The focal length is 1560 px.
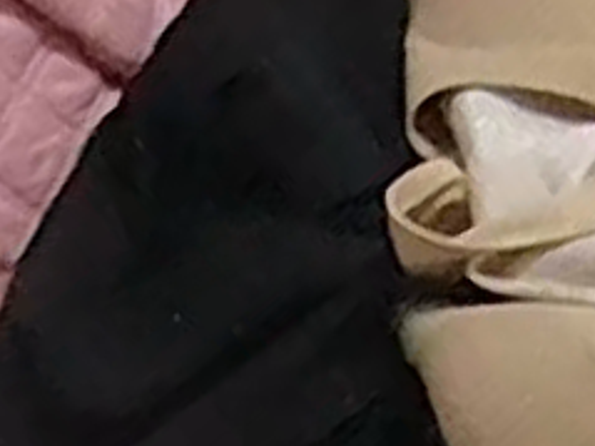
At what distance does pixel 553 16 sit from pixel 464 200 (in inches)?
3.79

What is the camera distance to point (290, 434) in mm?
558

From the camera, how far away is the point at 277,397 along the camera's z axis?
55.9cm

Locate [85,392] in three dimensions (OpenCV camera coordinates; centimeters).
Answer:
(-7.3, 5.9, 56.0)

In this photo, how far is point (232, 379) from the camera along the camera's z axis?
1.835ft

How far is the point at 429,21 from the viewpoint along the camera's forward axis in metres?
0.624

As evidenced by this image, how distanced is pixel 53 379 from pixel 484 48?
0.199m

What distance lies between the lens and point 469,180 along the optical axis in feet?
1.781

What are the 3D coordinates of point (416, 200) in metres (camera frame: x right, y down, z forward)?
(0.041, -0.008, 0.533)

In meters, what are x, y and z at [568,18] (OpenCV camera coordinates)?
(0.102, -0.077, 0.582)

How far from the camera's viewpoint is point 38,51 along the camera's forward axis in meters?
0.626

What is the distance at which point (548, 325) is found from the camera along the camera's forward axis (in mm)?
466

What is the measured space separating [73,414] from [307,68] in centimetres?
17.3

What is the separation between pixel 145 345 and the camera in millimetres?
566

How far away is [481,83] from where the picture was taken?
582 mm

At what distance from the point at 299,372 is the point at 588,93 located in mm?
145
